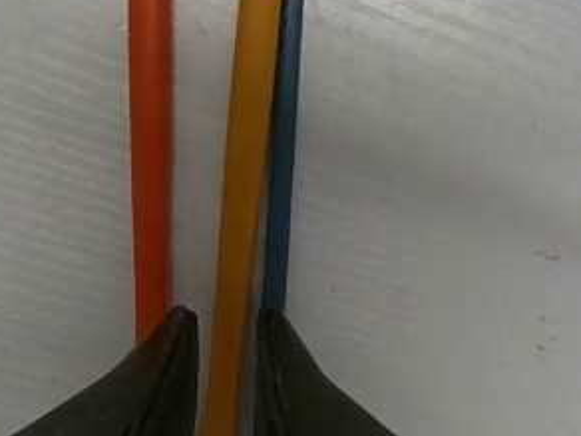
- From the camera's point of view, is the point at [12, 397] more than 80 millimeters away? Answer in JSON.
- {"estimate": true}
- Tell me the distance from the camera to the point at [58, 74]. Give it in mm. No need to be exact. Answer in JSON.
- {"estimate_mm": 156}
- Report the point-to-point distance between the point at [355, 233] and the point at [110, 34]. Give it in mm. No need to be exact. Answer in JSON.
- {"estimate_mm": 65}
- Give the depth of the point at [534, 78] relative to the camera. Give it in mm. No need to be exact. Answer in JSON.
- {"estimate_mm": 161}
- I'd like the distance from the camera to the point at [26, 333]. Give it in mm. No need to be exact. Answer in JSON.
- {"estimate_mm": 169}
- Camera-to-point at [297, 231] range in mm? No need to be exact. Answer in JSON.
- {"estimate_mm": 166}
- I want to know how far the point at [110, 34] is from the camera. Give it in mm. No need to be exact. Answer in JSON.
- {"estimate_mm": 155}
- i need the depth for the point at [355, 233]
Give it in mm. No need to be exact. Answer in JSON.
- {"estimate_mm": 167}
